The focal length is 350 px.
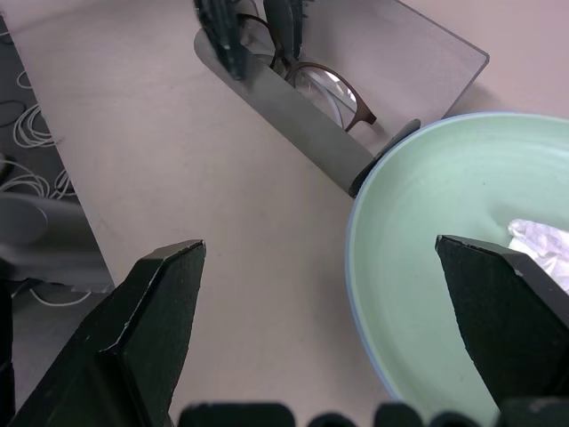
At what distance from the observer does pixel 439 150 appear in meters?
0.175

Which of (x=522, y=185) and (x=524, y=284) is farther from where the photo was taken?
(x=522, y=185)

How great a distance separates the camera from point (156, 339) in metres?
0.065

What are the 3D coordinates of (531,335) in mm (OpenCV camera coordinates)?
(46, 22, 63)

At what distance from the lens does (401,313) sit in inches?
5.60

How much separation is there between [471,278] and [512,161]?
131mm

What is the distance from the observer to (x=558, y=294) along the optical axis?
0.203 ft

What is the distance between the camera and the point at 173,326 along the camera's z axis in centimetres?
7.4

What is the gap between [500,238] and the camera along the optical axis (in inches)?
6.52

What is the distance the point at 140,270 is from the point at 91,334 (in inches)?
0.62

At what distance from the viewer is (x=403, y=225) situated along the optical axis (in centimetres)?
16.5

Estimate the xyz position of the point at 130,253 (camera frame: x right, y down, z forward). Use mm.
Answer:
(-73, 19, 170)

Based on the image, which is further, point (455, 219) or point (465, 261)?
point (455, 219)

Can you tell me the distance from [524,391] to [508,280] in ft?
0.068

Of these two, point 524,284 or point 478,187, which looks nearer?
point 524,284

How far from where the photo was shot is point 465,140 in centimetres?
17.8

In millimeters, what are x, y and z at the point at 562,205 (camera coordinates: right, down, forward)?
(139, -5, 171)

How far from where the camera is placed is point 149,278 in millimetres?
68

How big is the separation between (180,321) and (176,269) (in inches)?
0.46

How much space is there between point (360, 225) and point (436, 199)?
0.051m
